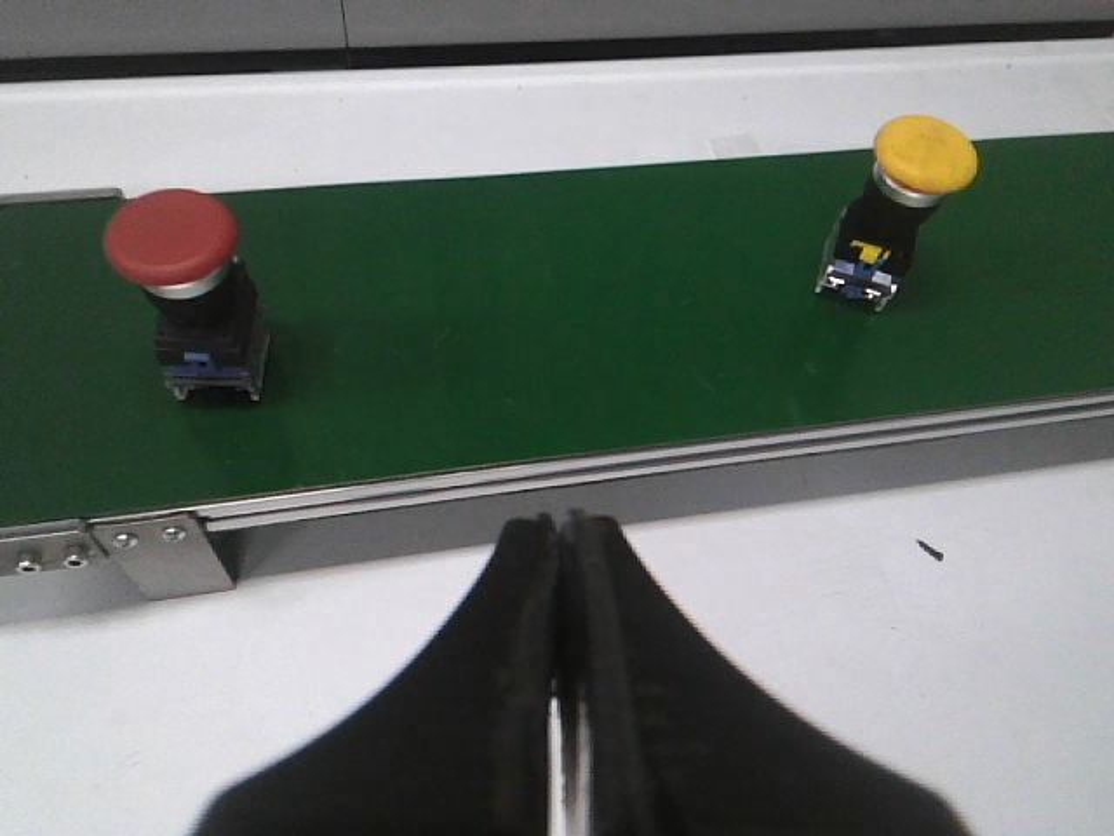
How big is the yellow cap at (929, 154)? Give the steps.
Physical size ≈ 3.6 cm
Opposite edges: (876, 154), (975, 154)
Size in pixels = 975 − 876 = 99 px
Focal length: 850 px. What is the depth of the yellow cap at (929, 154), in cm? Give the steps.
Depth = focal length × physical size ÷ size in pixels = 850 × 3.6 ÷ 99 = 30.9 cm
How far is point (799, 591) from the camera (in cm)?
36.9
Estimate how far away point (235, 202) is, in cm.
36.9
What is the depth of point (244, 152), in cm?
47.9
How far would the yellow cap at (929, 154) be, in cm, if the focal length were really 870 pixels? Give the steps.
Depth = focal length × physical size ÷ size in pixels = 870 × 3.6 ÷ 99 = 31.6 cm
